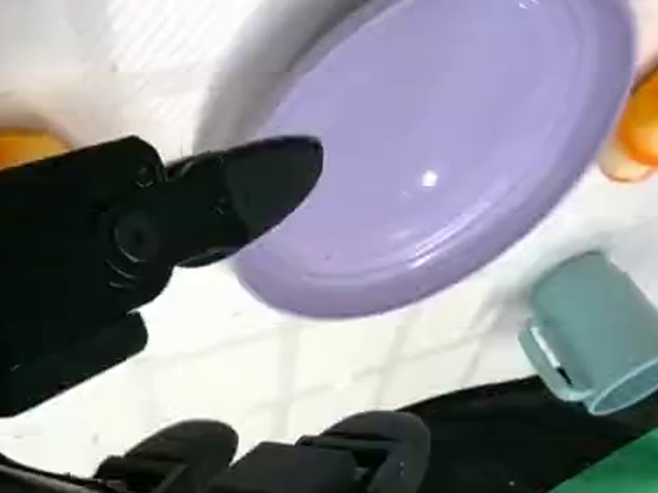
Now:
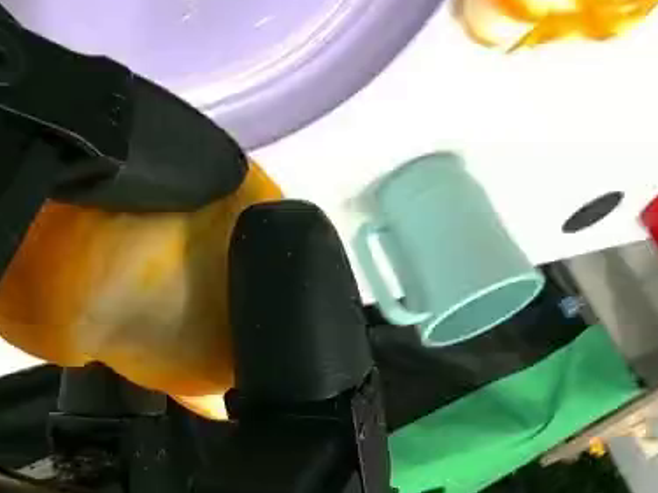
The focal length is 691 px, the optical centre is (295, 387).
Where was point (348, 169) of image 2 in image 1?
[510, 277]
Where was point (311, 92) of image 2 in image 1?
[488, 238]
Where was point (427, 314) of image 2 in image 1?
[591, 391]
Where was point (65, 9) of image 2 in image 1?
[323, 220]
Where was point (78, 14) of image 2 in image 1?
[330, 221]
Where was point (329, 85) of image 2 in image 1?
[501, 232]
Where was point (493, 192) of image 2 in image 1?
[635, 271]
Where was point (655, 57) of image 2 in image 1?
out of view
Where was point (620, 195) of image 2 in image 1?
out of view
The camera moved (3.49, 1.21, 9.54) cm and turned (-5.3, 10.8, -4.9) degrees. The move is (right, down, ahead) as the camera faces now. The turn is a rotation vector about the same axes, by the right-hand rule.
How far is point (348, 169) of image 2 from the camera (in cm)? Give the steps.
Match in image 1: (510, 277)
Lens distortion: small
Corrected for the turn = (510, 277) rotated by (5.3, -10.8, 4.9) degrees = (387, 229)
Shift in y = 229 - 169 = 60 px
Pixels from centre = 229 - 387 = -158 px
Depth = (focal length * move down - pixels from centre * move ahead) / shift = (691 * 1.21 - (-158) * 9.54) / 60 = (836.11 - (-1507.32)) / 60 = 2343.43 / 60 = 39.1 cm
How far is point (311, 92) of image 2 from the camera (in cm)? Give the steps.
Match in image 1: (488, 238)
Lens distortion: small
Corrected for the turn = (488, 238) rotated by (5.3, -10.8, 4.9) degrees = (370, 188)
Shift in y = 188 - 92 = 96 px
Pixels from centre = 188 - 387 = -199 px
Depth = (focal length * move down - pixels from centre * move ahead) / shift = (691 * 1.21 - (-199) * 9.54) / 96 = (836.11 - (-1898.46)) / 96 = 2734.57 / 96 = 28.5 cm
